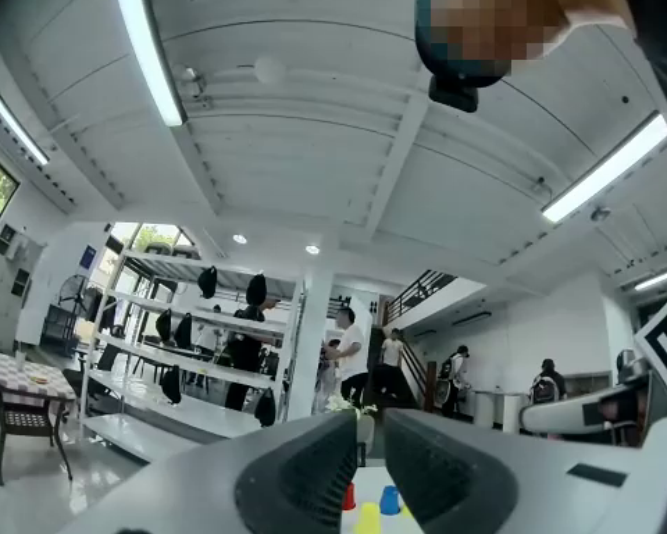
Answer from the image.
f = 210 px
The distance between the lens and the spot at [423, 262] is 249.3 cm.
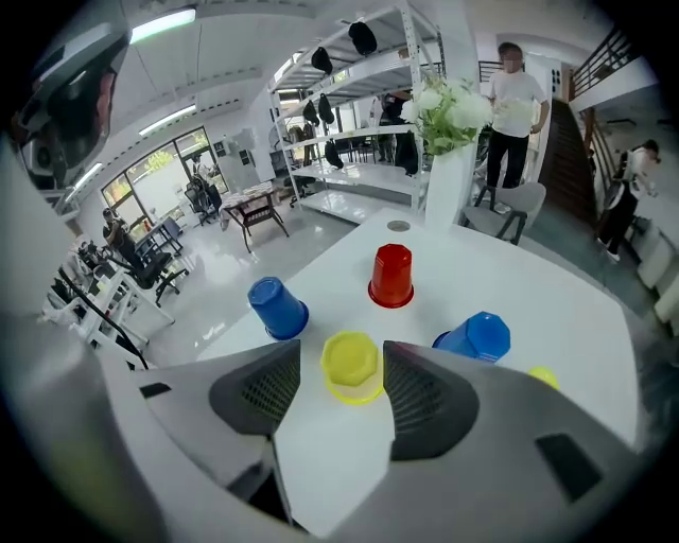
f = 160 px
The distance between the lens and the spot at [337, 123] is 490.7 cm.
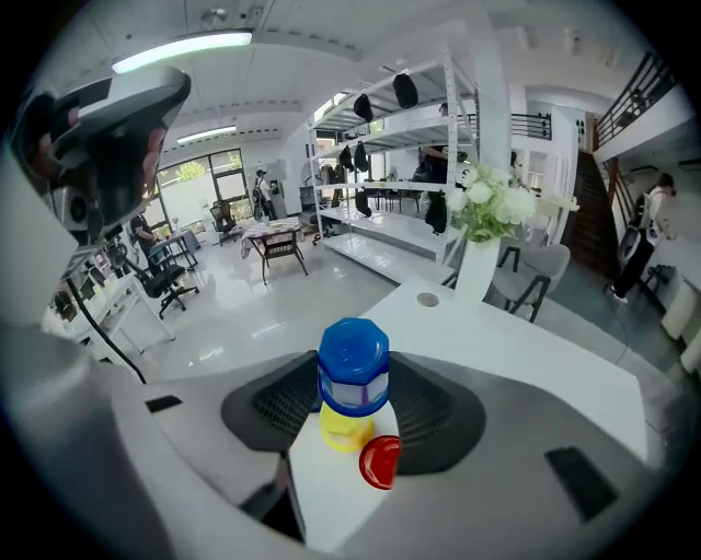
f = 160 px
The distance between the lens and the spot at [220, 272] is 232.4 cm.
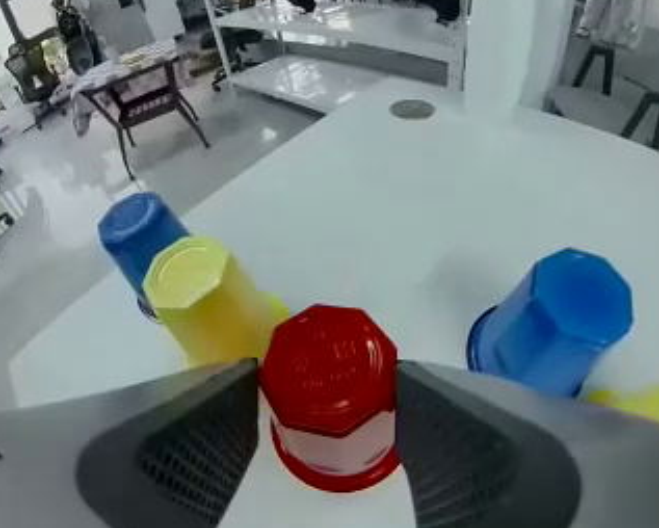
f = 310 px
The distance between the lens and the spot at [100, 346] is 21.6 cm.
